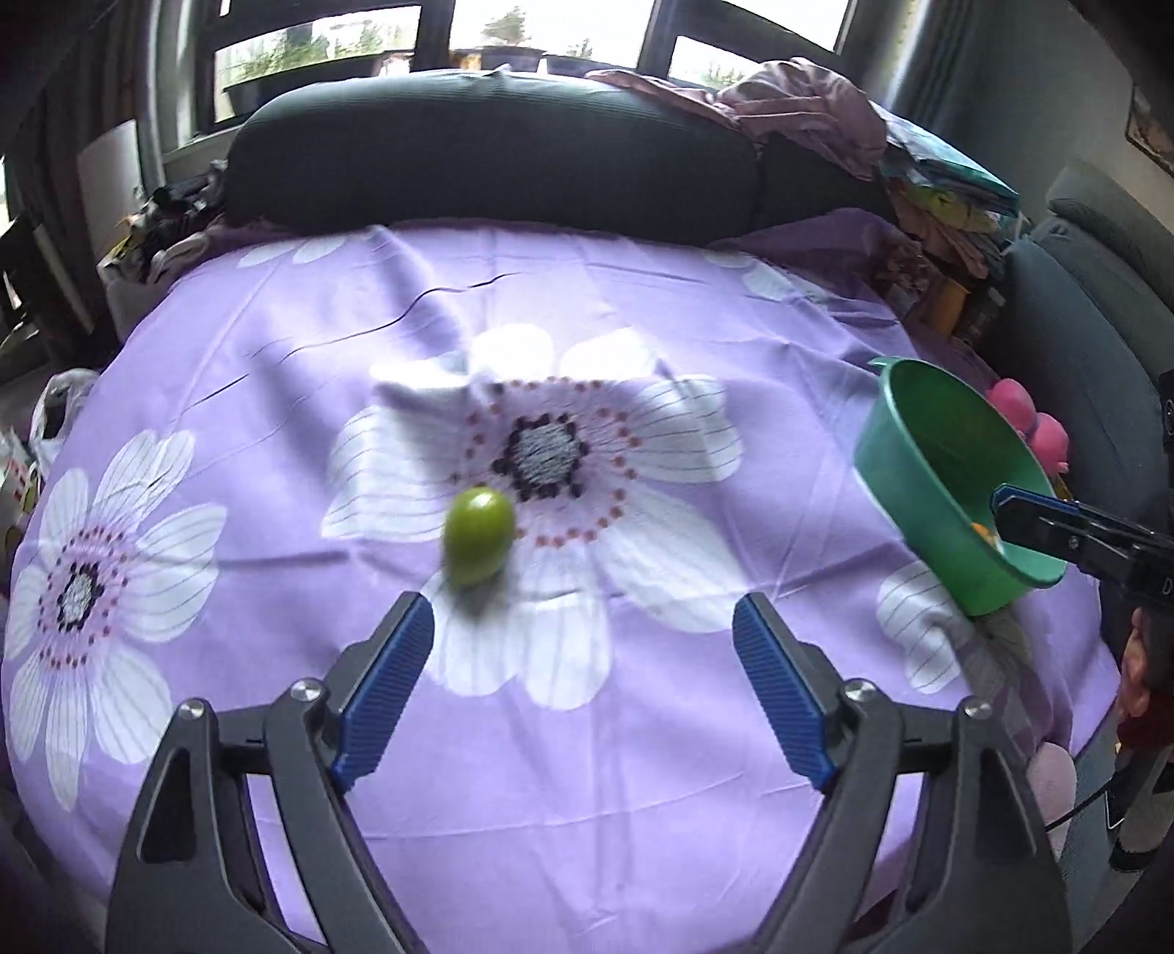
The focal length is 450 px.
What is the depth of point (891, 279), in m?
0.53
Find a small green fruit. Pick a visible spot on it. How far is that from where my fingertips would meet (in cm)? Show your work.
Where the fingertips would meet: pixel (588, 597), depth ~ 13.1 cm
Small green fruit: pixel (478, 536), depth ~ 18.5 cm
Forward = object depth - fingertip depth = 18.5 - 13.1 = 5.4 cm
Right of the fingertips ~ -4.6 cm
Down from the fingertips ~ -1.1 cm
Straight-line distance = sqrt(forward**2 + right**2 + down**2) = sqrt(5.4**2 + (-4.6)**2 + (-1.1)**2) = 7.2 cm
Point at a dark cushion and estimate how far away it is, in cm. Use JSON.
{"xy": [491, 147], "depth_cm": 42.6}
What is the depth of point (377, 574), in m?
0.16
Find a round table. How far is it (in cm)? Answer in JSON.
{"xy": [587, 770], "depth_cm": 14.6}
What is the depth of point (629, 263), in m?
0.43
